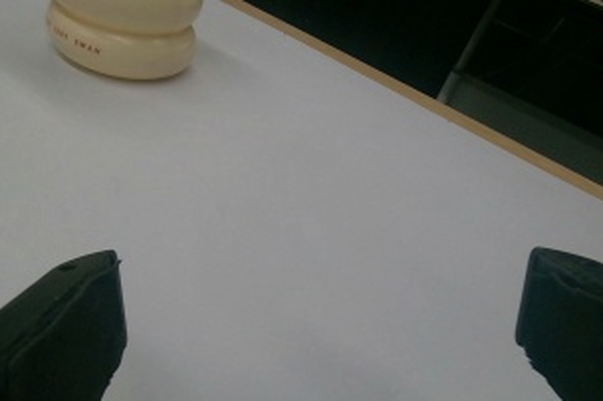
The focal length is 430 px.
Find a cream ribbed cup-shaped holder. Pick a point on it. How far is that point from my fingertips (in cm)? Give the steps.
Where the fingertips would meet: pixel (317, 263), depth ≈ 11.2 cm
Cream ribbed cup-shaped holder: pixel (127, 38), depth ≈ 28.2 cm
Ahead = object depth - fingertip depth = 28.2 - 11.2 = 17.0 cm
Right of the fingertips ≈ -11.1 cm
Down from the fingertips ≈ -13.7 cm
Straight-line distance = √(ahead² + right² + down²) = √(17.0² + (-11.1)² + (-13.7)²) = 24.5 cm
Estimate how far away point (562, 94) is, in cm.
151.5
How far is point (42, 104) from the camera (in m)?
0.259
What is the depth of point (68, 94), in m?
0.274
